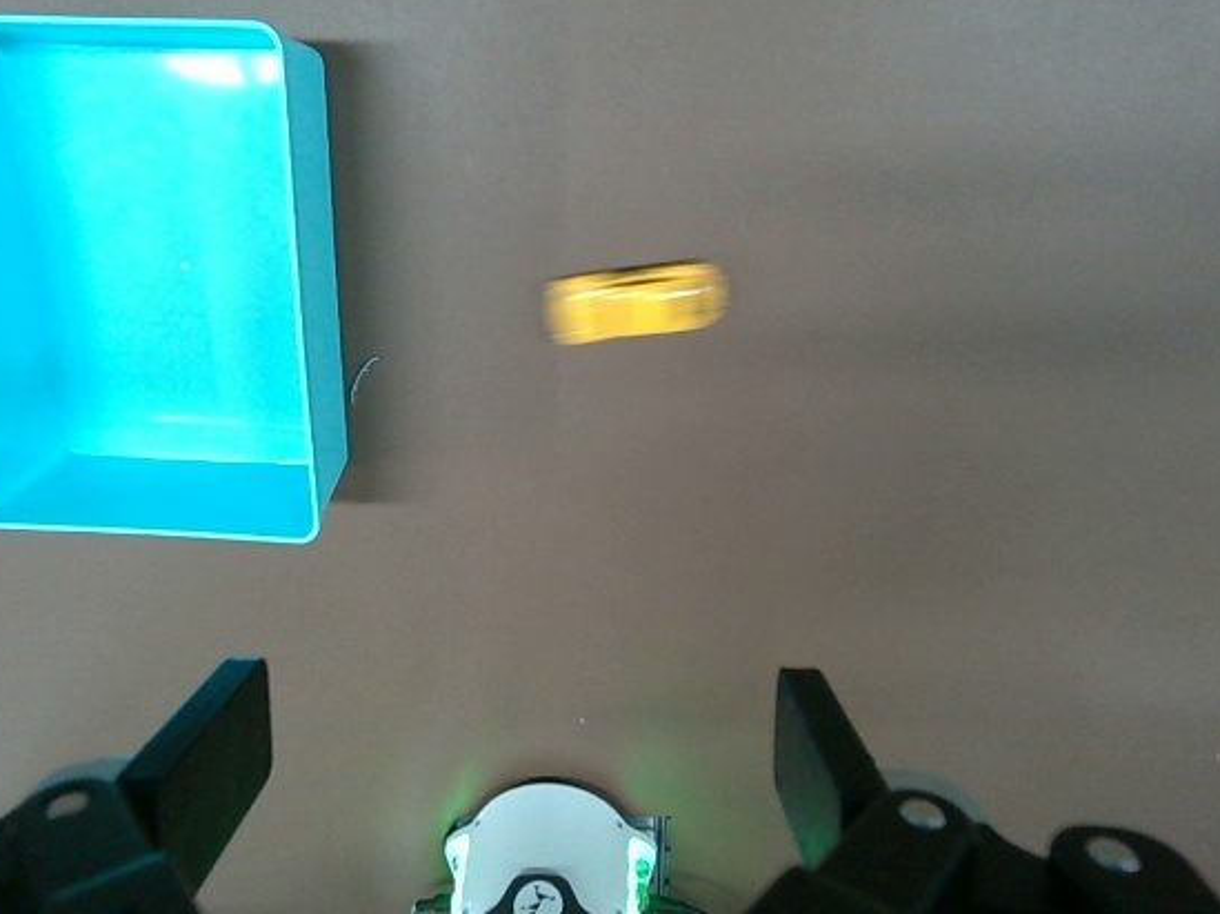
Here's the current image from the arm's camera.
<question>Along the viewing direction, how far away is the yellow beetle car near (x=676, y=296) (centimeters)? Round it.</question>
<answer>61 centimeters</answer>
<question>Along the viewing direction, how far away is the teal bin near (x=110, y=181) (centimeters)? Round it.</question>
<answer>60 centimeters</answer>
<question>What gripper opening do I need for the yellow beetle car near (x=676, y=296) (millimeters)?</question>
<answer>49 millimeters</answer>
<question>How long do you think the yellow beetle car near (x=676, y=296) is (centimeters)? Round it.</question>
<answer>13 centimeters</answer>
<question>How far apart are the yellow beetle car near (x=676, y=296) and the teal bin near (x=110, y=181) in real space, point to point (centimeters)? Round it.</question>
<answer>41 centimeters</answer>
